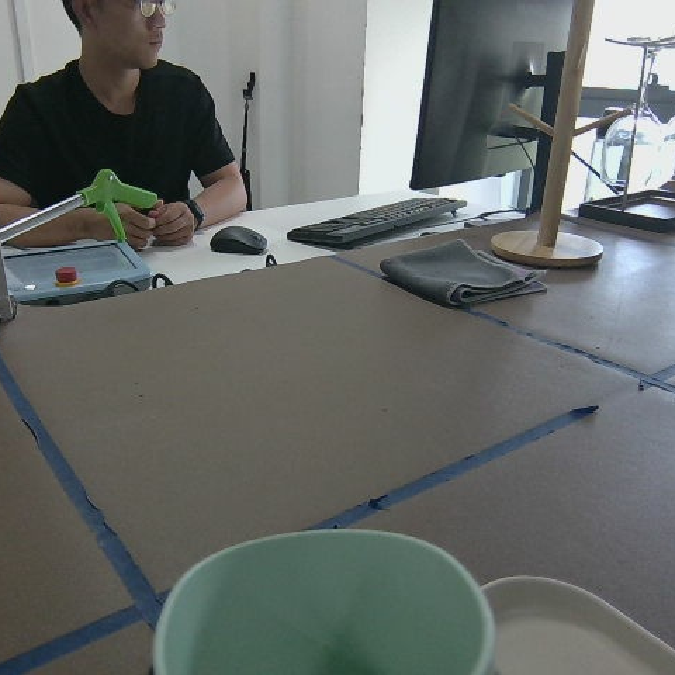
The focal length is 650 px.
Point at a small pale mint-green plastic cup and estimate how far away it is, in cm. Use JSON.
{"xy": [322, 601], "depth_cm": 18.5}
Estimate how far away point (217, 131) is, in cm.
149.7
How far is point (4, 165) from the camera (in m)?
1.291
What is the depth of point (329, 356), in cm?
52.6
